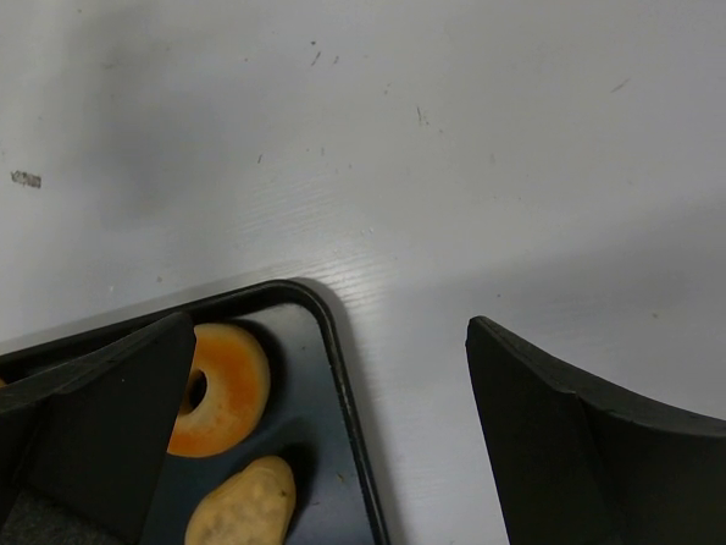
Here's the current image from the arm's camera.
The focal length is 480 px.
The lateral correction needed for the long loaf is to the left.
